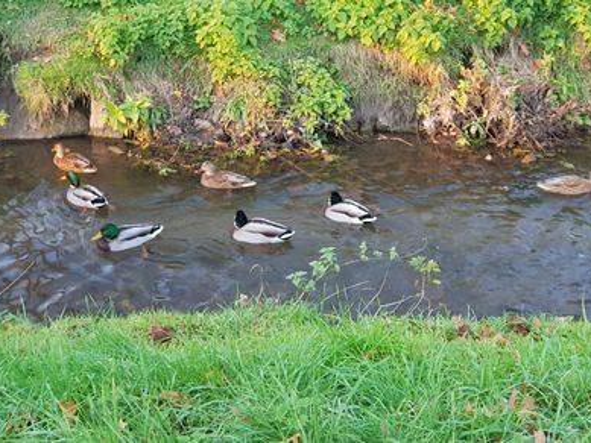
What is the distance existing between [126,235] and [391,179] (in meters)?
3.52

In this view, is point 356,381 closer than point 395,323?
Yes

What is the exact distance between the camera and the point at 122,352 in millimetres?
5089

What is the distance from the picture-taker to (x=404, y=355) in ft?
15.0

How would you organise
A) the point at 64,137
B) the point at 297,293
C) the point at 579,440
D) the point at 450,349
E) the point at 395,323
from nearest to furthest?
the point at 579,440, the point at 450,349, the point at 395,323, the point at 297,293, the point at 64,137

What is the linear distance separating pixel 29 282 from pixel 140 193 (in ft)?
8.35

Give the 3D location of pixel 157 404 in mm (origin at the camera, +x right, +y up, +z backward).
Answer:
(-628, -833, -4167)

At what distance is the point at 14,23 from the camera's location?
12.9 m

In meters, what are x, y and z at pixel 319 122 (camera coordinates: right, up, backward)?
(0.33, 1.34, -12.22)

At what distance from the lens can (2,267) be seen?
365 inches

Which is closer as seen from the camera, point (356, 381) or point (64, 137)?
point (356, 381)

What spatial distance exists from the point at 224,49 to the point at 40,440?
29.2 ft

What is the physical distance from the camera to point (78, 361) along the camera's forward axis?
4726mm

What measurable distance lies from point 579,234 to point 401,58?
407cm

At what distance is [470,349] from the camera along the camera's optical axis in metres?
4.94

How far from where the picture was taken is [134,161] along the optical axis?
12.0m

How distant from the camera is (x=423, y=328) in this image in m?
6.50

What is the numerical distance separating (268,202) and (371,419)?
7084mm

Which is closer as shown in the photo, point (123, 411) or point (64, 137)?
point (123, 411)

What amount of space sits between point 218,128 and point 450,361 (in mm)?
8397

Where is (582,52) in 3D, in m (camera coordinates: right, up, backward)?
(4.14, 2.44, -13.02)

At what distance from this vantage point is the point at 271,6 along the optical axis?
12.9m

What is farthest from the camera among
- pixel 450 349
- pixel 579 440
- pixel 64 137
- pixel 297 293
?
pixel 64 137
